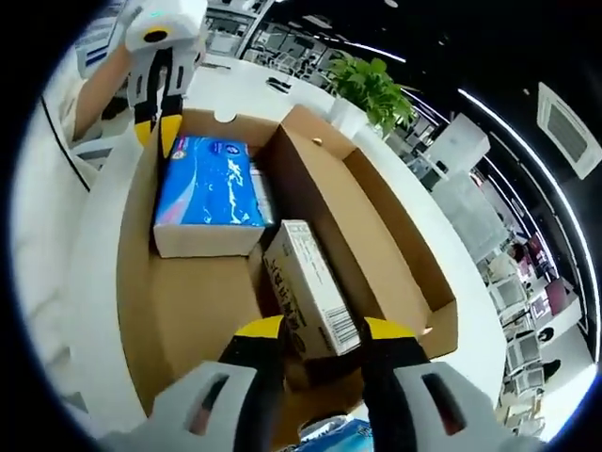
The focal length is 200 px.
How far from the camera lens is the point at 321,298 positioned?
0.146 metres

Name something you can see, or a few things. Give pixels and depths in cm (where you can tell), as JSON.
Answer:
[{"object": "green leafy plant", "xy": [369, 83], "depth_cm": 51.3}, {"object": "plain brown cardboard shoe box", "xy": [395, 254]}, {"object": "small beige carton", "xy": [310, 301], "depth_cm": 14.5}]

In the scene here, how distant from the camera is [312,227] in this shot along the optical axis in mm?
186

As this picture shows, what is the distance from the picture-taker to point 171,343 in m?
0.108

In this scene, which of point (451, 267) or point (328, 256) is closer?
point (328, 256)

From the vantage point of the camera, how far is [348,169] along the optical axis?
1.114 feet

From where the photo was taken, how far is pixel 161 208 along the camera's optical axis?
0.120 meters

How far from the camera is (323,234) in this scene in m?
0.176

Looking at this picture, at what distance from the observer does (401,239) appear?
0.273 metres

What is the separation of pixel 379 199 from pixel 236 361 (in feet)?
0.961

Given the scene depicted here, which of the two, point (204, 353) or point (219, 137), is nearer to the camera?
point (204, 353)

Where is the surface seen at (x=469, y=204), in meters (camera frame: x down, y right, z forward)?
(-0.133, 0.810, 0.816)

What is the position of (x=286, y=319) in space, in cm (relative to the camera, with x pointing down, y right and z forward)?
(8.5, -2.9, 17.3)

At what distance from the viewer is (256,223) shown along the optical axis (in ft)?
0.548

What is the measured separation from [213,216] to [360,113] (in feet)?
2.188

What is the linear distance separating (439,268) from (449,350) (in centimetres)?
16.2

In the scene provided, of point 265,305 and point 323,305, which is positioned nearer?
point 323,305

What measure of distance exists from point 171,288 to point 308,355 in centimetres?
13.5
